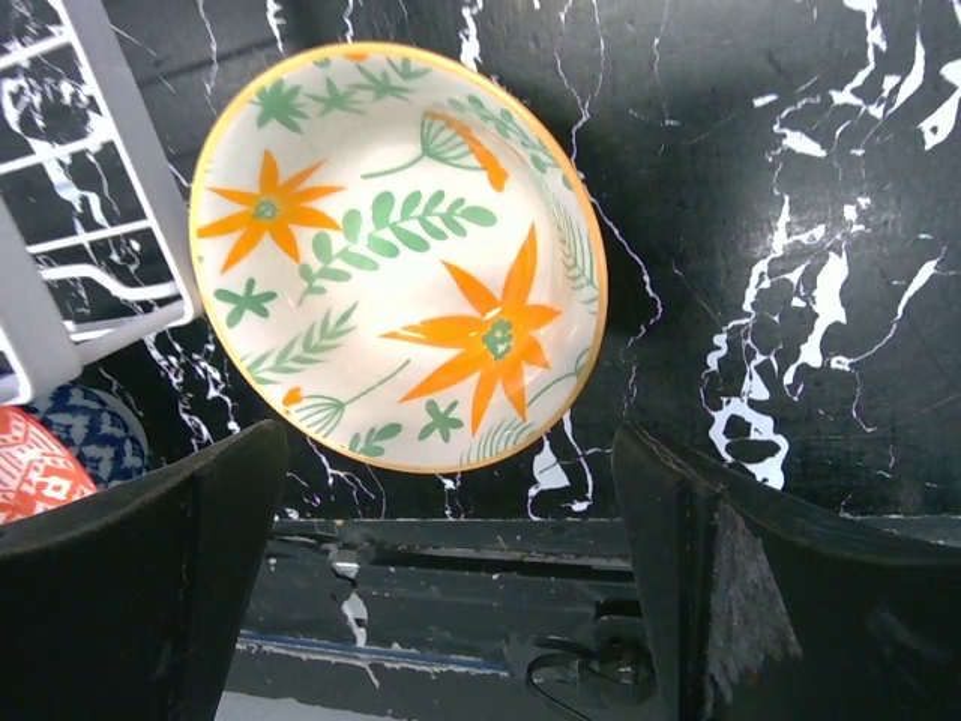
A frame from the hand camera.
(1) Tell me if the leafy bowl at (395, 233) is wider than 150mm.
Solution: No
